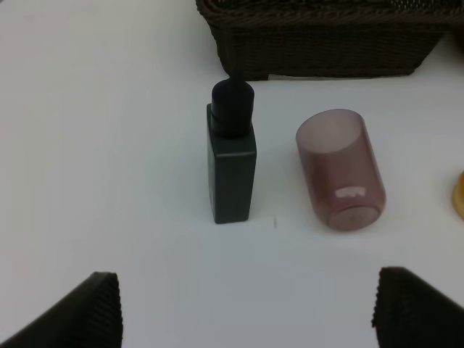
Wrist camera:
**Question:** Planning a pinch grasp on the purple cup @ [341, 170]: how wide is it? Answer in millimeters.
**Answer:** roughly 65 mm

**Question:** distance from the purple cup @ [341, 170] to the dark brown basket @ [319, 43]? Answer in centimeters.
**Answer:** roughly 16.8 cm

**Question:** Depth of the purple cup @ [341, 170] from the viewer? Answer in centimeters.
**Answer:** roughly 38.7 cm

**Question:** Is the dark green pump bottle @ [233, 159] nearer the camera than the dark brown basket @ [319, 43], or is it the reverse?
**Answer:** the dark green pump bottle

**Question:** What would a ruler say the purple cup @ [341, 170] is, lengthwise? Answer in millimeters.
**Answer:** roughly 113 mm

